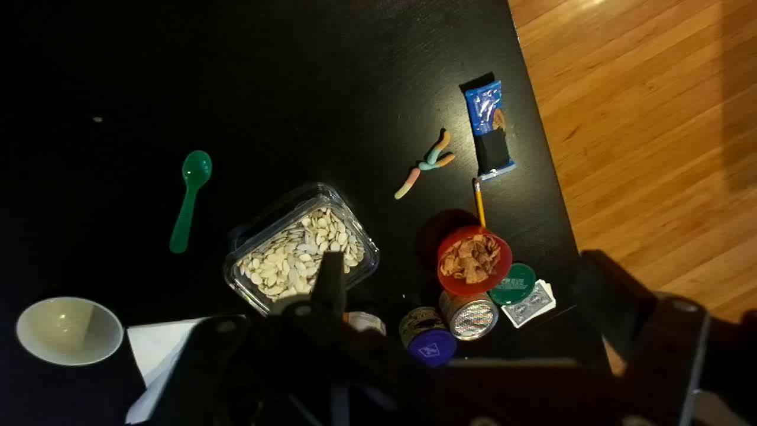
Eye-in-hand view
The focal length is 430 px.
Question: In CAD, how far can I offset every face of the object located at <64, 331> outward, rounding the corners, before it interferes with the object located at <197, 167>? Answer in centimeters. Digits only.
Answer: 10

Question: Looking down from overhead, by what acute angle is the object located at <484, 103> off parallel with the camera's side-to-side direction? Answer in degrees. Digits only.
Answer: 74

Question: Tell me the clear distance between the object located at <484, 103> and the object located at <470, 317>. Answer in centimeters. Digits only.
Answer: 19

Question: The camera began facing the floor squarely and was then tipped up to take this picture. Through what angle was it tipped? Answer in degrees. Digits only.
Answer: 31

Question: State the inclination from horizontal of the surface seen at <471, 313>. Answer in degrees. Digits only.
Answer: 3

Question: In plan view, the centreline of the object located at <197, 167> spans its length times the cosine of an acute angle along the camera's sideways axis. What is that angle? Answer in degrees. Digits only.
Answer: 64

